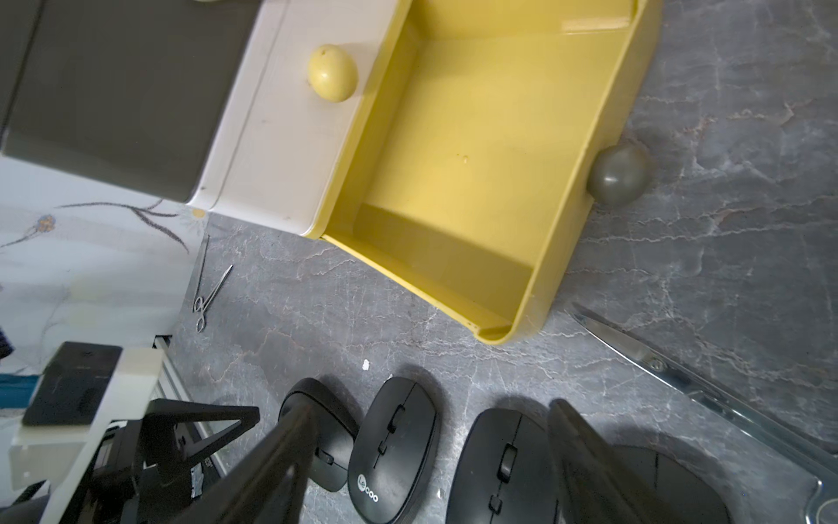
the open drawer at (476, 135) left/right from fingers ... right 3.9 centimeters
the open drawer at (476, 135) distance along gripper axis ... 18.4 centimeters
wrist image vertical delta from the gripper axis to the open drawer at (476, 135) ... up 6.2 centimeters
